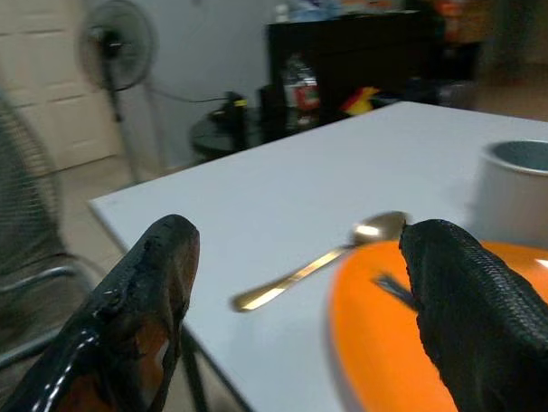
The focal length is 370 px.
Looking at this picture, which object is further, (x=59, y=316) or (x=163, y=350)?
(x=59, y=316)

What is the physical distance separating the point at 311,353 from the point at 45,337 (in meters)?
0.55

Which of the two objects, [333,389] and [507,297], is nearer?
[507,297]

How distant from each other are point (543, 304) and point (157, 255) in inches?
2.83

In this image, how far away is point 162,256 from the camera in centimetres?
7.8

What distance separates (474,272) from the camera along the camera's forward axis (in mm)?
69

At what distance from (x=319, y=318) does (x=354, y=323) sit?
0.092ft

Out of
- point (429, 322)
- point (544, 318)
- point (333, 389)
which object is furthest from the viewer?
point (333, 389)

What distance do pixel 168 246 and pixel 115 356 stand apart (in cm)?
2.9

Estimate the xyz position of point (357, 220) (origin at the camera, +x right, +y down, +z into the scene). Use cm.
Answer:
(8.8, 1.6, 38.7)

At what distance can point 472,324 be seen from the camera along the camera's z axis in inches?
2.65

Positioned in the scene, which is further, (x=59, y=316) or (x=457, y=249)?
(x=59, y=316)

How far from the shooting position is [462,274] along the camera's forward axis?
7.1cm

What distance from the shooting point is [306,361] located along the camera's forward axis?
0.801 feet

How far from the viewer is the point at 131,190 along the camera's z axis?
51.3cm

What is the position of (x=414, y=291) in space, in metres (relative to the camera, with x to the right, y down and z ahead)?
(0.036, 0.022, 0.094)

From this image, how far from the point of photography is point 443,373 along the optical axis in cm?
7.9

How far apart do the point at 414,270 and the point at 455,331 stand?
0.02m

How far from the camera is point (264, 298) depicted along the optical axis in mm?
299

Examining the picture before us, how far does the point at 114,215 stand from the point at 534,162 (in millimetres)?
455

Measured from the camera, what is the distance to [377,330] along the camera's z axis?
0.25m

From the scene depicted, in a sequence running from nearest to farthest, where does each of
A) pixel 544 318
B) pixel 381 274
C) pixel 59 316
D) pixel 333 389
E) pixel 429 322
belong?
pixel 544 318
pixel 429 322
pixel 333 389
pixel 381 274
pixel 59 316

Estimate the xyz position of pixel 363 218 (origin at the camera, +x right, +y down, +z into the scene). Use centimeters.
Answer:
(9.6, 1.4, 39.0)
